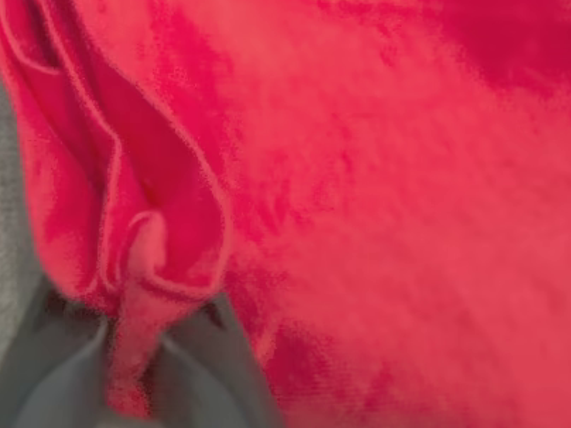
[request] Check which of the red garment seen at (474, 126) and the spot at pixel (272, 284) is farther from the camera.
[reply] red garment seen at (474, 126)
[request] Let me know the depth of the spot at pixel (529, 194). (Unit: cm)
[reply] 11
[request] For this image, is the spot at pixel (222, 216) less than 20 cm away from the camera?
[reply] yes
